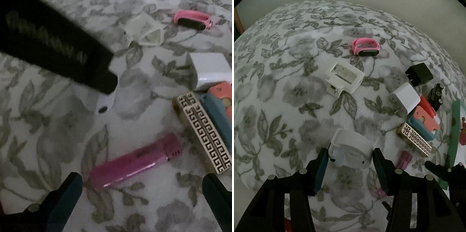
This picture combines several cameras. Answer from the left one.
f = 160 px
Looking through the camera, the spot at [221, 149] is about 11.4 cm away.
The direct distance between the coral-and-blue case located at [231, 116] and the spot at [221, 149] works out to 3.3 cm.
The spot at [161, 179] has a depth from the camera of 12.7 cm.
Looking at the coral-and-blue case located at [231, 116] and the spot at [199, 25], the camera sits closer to the coral-and-blue case located at [231, 116].
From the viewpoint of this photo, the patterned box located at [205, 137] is 12.1 cm away.
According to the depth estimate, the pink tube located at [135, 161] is 12.9 cm from the camera.
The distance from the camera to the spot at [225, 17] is 22.0 cm.
